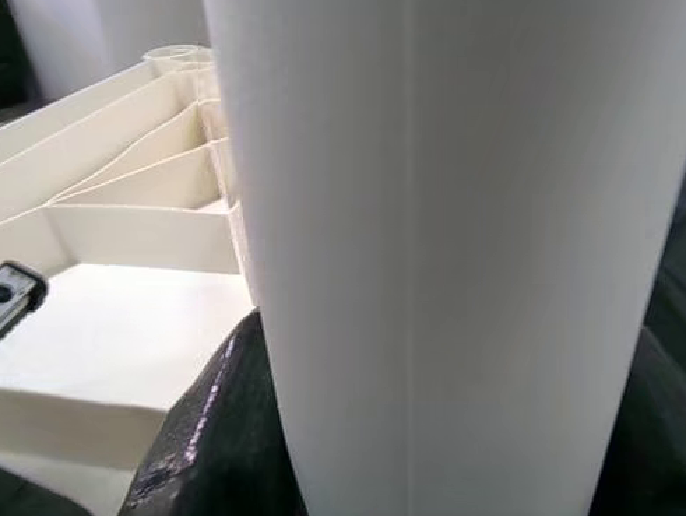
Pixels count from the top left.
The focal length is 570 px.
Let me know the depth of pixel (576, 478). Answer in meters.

0.055

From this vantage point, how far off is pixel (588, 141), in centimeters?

4.3

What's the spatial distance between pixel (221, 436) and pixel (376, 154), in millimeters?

34

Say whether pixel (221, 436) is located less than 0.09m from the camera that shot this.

Yes

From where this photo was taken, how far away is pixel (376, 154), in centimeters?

4.5

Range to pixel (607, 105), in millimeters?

41

